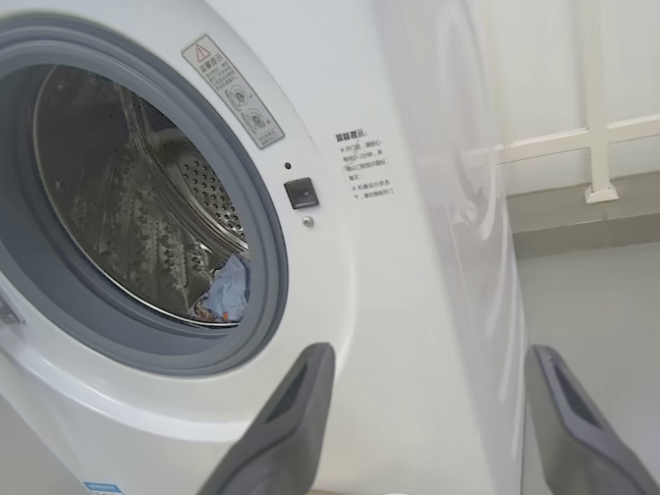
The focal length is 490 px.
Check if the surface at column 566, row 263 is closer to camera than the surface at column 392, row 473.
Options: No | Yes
No
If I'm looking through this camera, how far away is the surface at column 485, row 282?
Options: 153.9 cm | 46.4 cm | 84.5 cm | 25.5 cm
46.4 cm
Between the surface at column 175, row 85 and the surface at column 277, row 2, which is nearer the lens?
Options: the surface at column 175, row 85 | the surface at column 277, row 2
the surface at column 277, row 2
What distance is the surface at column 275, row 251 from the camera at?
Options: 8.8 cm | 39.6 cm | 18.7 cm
39.6 cm
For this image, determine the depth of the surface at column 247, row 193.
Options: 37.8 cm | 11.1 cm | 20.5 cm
37.8 cm
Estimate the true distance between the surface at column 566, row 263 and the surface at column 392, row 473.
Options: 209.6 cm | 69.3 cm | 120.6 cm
69.3 cm
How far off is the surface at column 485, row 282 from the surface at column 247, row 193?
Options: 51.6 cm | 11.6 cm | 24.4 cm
24.4 cm
